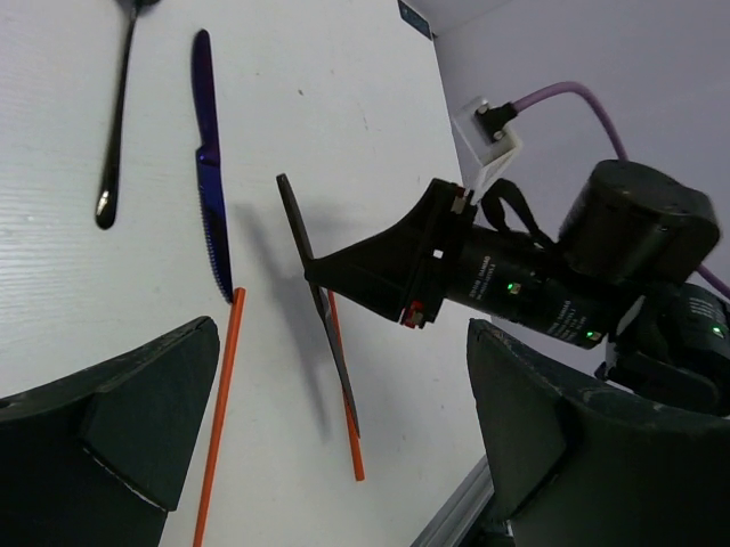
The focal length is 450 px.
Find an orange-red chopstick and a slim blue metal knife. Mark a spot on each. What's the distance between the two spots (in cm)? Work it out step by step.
Orange-red chopstick: at (240, 295), depth ≈ 34.0 cm
Slim blue metal knife: at (203, 88), depth ≈ 34.4 cm
Offset across the image ≈ 16.3 cm
Depth offset = 34.4 - 34.0 = 0.4 cm
Distance = √(offset across the image² + depth offset²) = √(16.3² + 0.4²) = 16.3 cm
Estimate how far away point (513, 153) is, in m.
0.281
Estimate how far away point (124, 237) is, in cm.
27.9
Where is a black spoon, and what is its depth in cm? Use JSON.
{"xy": [110, 177], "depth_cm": 27.4}
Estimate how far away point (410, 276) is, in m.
0.300
